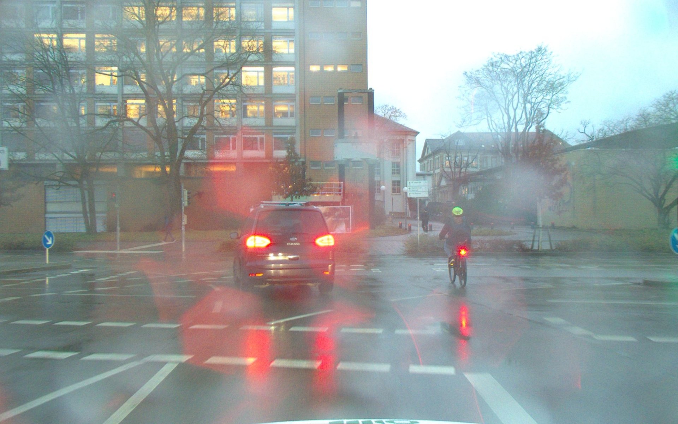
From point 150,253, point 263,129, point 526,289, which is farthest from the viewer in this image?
point 263,129

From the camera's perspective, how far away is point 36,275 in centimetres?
1770

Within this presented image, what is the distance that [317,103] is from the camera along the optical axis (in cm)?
6881

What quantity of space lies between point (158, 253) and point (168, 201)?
78.7 feet

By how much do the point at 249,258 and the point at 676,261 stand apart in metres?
9.64

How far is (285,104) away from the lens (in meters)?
67.0

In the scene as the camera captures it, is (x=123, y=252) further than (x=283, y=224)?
Yes

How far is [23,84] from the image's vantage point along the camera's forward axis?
19.0m

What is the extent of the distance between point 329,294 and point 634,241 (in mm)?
20631

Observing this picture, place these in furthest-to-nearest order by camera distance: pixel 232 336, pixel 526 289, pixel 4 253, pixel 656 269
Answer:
pixel 4 253, pixel 656 269, pixel 526 289, pixel 232 336

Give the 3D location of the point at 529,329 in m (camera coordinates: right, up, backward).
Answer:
(2.37, -1.48, -7.30)

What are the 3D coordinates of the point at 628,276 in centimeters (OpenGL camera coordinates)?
(662, -151, -1330)

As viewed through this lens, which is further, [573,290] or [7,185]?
[7,185]

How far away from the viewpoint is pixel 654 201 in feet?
115

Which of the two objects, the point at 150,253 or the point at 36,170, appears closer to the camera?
the point at 36,170

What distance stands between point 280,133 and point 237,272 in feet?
190

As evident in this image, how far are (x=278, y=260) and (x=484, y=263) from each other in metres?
4.53

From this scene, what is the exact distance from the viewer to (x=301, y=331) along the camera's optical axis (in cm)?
1024

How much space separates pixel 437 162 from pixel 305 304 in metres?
4.27

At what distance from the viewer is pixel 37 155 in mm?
19443

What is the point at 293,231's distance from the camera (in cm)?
1038

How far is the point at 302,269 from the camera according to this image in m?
10.4

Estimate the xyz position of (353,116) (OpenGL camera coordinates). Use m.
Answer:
(1.02, 10.29, -67.01)
